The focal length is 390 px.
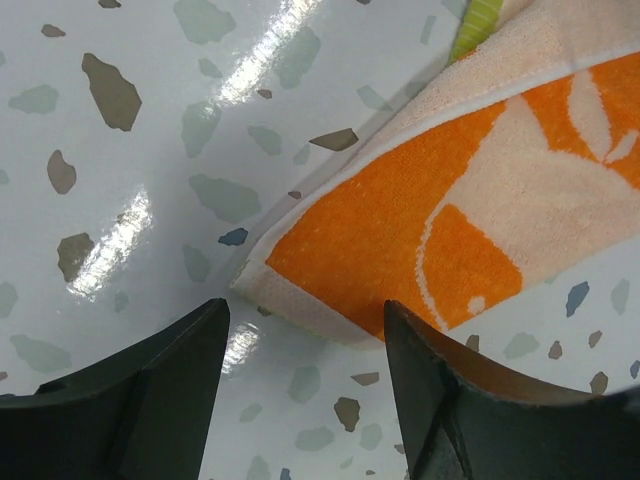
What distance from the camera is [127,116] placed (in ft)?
0.43

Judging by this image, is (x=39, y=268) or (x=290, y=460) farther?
(x=290, y=460)

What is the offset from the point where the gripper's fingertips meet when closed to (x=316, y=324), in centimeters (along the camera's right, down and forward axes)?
(0.4, 0.8, 0.9)

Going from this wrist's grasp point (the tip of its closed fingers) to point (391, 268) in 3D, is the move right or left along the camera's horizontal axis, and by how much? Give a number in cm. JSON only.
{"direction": "right", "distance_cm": 3.5}

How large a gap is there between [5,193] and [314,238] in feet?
0.35

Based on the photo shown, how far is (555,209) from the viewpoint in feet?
0.56

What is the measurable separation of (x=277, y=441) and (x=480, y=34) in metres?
0.19

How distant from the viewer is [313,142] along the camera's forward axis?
148 millimetres

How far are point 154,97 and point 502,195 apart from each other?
0.14m

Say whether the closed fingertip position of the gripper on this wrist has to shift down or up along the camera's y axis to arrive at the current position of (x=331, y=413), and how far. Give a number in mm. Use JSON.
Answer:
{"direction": "down", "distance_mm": 55}

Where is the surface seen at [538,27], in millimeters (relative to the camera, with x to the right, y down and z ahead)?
(77, -79, 141)

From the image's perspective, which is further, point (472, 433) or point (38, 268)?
point (38, 268)

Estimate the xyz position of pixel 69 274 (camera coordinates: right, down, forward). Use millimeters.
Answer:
(-93, 11, 140)

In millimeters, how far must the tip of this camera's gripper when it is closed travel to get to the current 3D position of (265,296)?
16

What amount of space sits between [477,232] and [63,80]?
0.16 meters

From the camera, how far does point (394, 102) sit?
150 millimetres

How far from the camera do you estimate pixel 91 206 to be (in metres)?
0.14

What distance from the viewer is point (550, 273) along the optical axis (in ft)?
0.57

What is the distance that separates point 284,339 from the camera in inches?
6.54

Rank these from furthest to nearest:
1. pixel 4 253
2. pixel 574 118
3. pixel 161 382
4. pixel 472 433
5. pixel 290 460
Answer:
pixel 290 460 > pixel 574 118 > pixel 4 253 > pixel 161 382 > pixel 472 433

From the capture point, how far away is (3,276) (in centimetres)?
13.6

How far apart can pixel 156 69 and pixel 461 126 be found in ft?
0.37

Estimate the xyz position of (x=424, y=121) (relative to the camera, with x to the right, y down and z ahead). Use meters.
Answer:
(0.035, -0.043, 0.137)

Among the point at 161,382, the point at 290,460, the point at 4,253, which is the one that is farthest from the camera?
the point at 290,460

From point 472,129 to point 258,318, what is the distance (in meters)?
0.12

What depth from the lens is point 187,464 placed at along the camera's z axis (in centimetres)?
10.3

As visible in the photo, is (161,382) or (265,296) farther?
(265,296)
